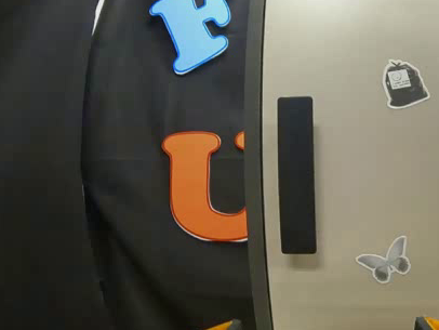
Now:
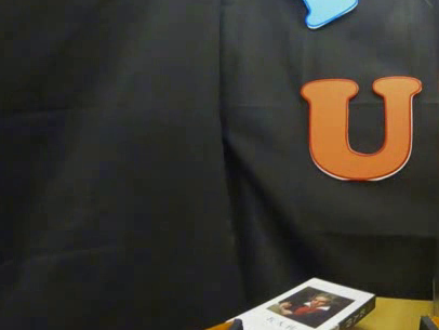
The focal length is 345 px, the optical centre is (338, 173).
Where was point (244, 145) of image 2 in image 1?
[106, 199]
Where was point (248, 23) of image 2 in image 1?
[117, 66]
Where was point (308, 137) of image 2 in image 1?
[169, 194]
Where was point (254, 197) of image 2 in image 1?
[120, 254]
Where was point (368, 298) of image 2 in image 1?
out of view
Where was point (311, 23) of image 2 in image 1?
[178, 68]
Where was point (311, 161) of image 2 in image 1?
[173, 220]
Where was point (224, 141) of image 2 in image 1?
[88, 194]
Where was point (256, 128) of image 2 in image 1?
[117, 181]
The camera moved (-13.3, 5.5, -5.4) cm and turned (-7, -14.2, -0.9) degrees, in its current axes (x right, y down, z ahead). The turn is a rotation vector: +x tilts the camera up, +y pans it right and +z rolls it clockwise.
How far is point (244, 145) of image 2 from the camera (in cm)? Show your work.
In image 1: (106, 199)
Lens distortion: too large to triangulate
Estimated depth ≈ 90.5 cm
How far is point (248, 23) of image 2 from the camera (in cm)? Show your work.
In image 1: (117, 66)
Lens distortion: too large to triangulate
Estimated depth ≈ 88.2 cm
